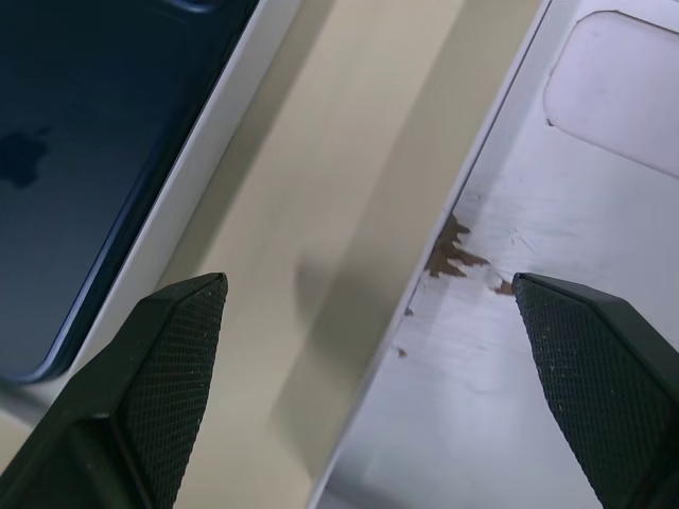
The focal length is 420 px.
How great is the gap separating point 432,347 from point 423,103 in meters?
0.073

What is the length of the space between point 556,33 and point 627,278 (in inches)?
2.94

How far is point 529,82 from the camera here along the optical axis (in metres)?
0.123

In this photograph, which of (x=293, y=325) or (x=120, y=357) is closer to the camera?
(x=120, y=357)

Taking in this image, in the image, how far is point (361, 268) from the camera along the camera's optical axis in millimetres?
122

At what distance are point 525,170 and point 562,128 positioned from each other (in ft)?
0.054

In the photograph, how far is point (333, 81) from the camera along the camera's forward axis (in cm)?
13.3

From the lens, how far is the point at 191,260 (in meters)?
0.126

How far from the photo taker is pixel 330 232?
12.5cm

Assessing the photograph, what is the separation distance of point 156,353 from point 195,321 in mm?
17

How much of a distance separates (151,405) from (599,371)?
7.2 centimetres

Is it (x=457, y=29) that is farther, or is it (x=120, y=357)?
(x=457, y=29)

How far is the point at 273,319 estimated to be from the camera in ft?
0.403

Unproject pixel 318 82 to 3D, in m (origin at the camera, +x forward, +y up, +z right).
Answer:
(0.133, 0.055, -0.005)

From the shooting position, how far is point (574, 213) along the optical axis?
0.115 metres

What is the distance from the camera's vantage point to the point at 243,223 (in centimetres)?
12.8

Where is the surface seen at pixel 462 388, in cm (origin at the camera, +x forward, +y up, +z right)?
(11.4, -3.7, 3.5)

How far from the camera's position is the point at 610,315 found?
0.231 ft

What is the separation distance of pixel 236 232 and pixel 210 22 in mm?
58

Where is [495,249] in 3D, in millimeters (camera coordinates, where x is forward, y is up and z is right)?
(116, 1, 45)

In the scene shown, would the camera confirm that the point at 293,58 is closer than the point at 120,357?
No
